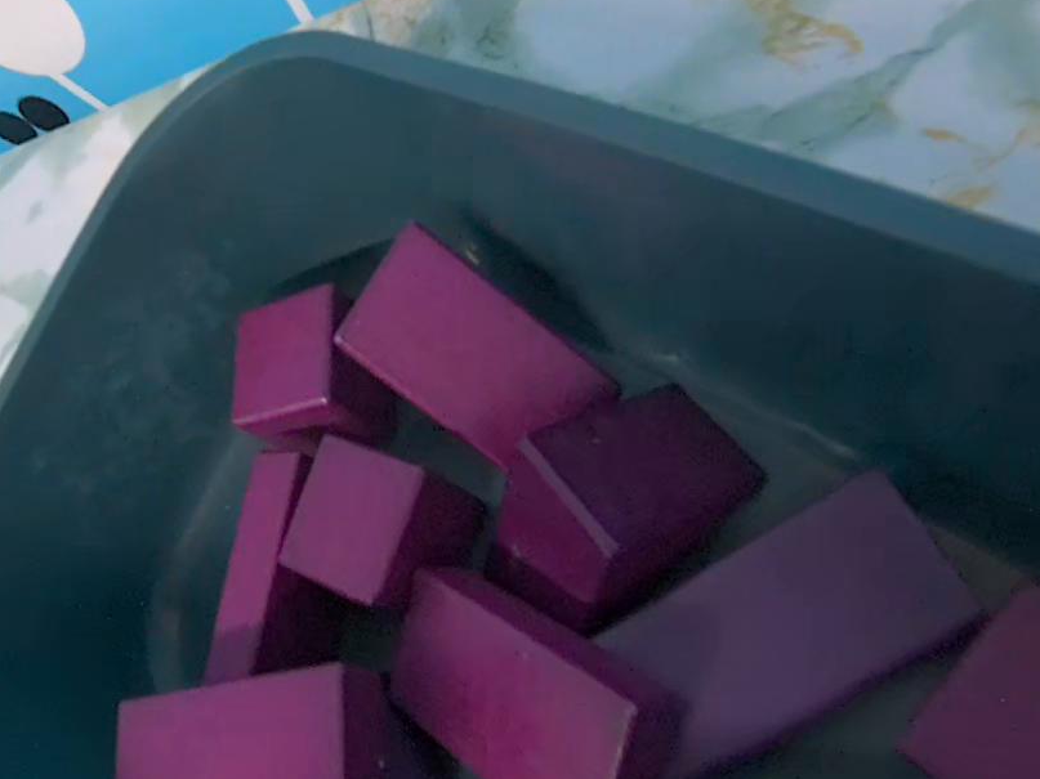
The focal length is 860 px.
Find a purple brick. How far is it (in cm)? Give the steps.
Position in the image: (517, 708)
Edges: (469, 772), (579, 637)
Span in the image = sqrt((579 - 469)^2 + (772 - 637)^2) = 174 px
Physical span ≈ 3.1 cm
Distance = focal length * physical span / span in the image = 860 * 3.1 / 174 = 15.3 cm
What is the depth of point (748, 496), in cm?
16.8
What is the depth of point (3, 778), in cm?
17.7
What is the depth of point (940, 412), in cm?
13.2
